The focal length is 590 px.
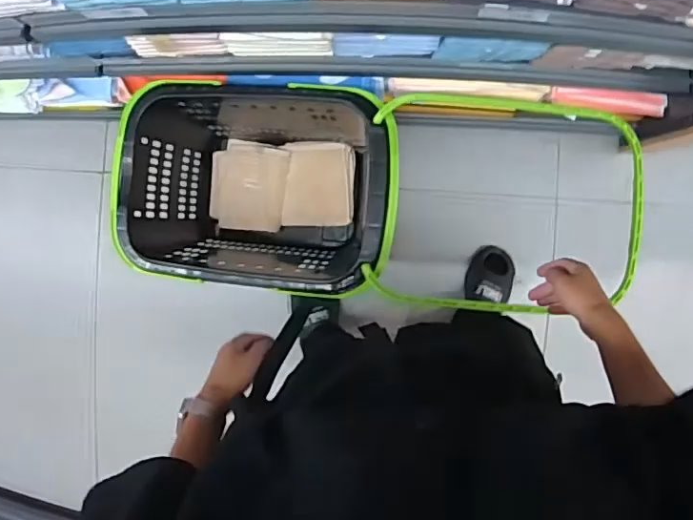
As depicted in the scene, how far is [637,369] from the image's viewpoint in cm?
52.4

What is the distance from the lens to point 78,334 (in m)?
1.547

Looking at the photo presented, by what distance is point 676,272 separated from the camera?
1.557 metres

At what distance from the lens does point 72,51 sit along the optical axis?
0.997 meters

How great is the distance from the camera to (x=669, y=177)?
5.066ft

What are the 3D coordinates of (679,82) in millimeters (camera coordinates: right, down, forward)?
(696, -336, 1021)

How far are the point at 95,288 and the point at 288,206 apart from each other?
605 millimetres

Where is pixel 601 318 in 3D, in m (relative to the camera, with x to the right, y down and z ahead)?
(0.279, 0.070, 0.594)

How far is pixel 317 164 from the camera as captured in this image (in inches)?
54.16

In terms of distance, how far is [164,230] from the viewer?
127.4cm

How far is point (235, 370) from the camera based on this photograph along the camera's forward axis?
0.672m

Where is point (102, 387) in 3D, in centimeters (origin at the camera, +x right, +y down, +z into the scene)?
(-68.4, 37.9, 153.8)

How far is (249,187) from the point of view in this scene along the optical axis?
141.7cm
